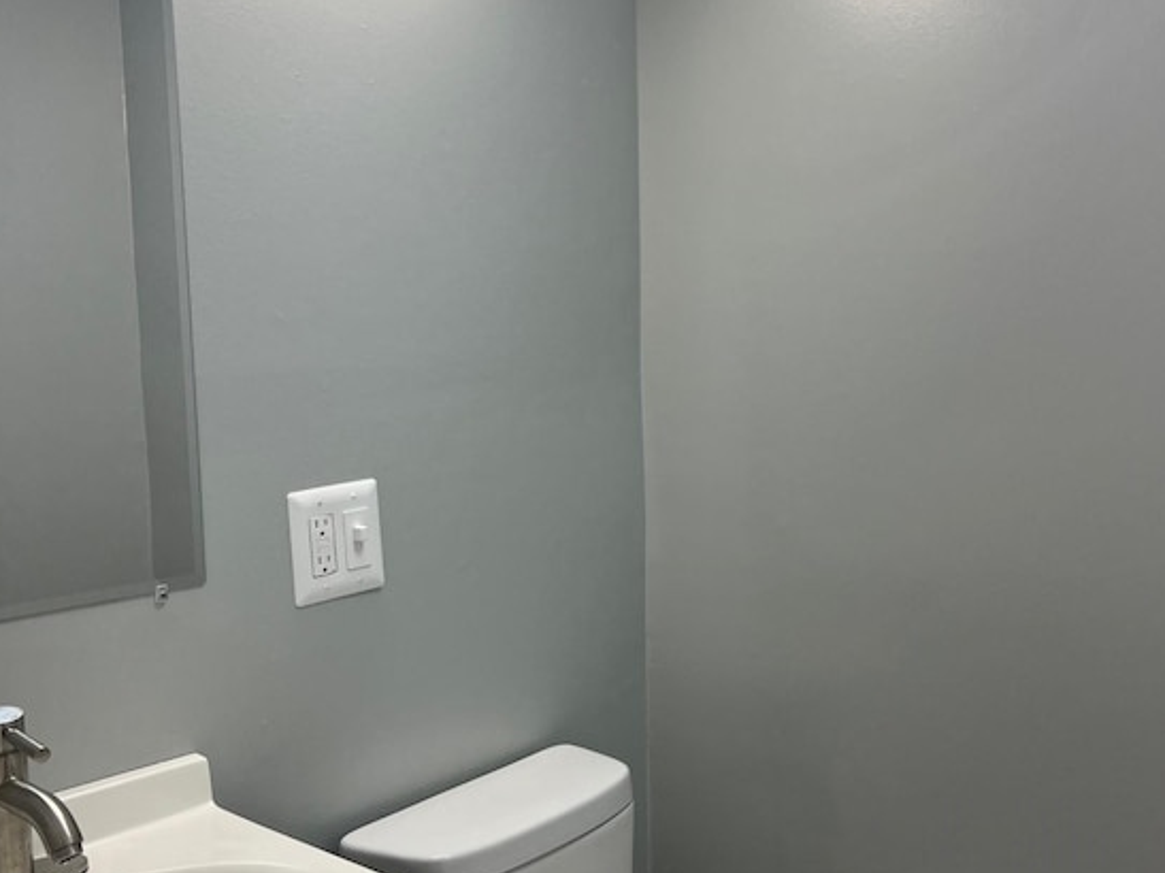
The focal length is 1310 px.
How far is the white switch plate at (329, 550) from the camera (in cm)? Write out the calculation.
Opposite edges: (329, 485), (341, 599)
Actual span ≈ 14.0 cm
Apparent span = √((341 − 329)² + (599 − 485)²) = 115 px
Depth = focal length × actual span ÷ apparent span = 1310 × 14.0 ÷ 115 = 159.5 cm
